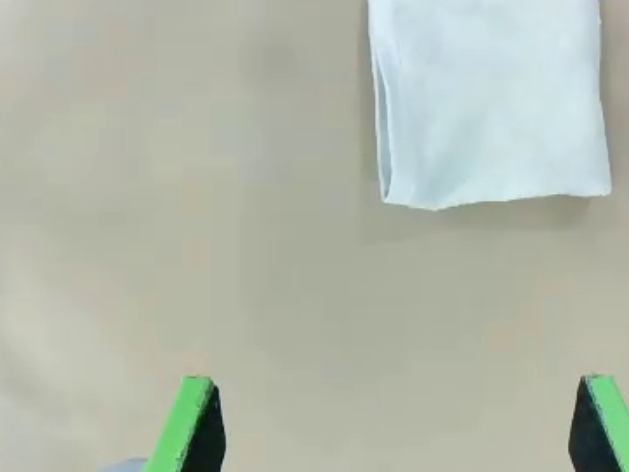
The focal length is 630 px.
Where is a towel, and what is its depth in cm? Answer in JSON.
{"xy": [483, 51], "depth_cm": 44.6}
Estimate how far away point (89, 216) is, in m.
0.543
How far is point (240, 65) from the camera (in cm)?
51.2
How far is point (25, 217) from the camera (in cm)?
56.1
